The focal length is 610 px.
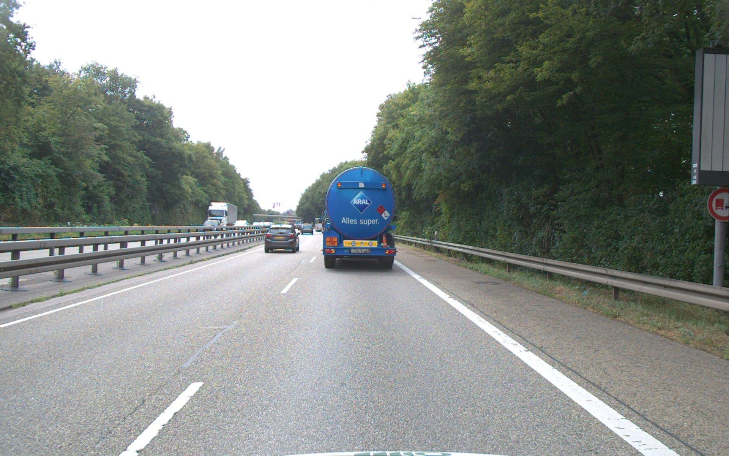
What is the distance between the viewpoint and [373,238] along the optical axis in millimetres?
20092

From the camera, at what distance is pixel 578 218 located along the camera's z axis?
1989cm

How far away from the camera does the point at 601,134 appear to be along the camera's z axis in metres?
19.8

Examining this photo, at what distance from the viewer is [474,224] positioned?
3671cm

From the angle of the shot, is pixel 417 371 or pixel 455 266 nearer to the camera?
pixel 417 371

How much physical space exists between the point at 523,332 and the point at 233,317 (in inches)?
184

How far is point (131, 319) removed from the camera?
32.3ft

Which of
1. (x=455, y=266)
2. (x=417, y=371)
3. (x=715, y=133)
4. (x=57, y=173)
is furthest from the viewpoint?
(x=57, y=173)

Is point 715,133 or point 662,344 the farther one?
point 715,133

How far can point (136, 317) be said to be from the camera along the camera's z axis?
9909mm

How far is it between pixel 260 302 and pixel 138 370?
18.3 ft

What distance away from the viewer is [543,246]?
77.9 ft

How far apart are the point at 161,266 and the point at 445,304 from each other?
12.3 m

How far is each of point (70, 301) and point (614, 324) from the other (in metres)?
10.0

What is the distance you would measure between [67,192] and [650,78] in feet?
166

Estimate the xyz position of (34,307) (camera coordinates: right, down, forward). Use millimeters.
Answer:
(-6109, 1434, 11147)

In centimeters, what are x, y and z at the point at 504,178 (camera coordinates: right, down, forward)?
(608, -200, 2774)

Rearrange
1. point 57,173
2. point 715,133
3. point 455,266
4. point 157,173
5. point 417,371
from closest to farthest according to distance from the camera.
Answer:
point 417,371
point 715,133
point 455,266
point 57,173
point 157,173

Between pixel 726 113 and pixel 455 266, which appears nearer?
pixel 726 113

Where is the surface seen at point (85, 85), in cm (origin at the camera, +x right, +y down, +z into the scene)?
(-2620, -1215, 5640)

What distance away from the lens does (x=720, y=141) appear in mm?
11007

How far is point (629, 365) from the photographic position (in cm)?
696

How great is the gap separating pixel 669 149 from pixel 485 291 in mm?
6497
